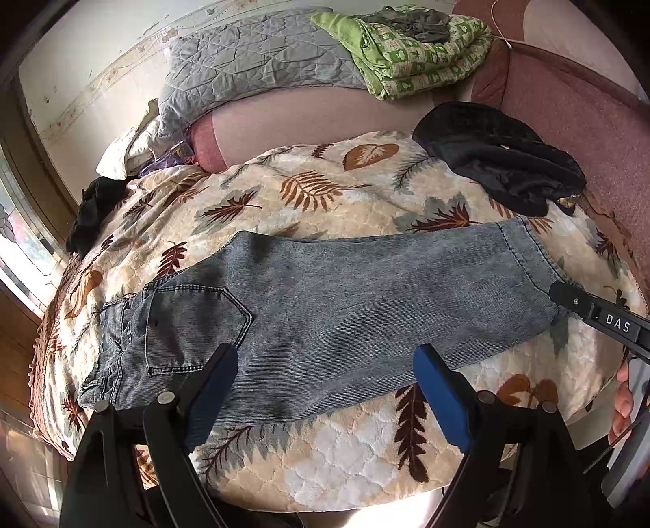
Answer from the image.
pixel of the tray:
tray not found
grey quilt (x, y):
(251,73)
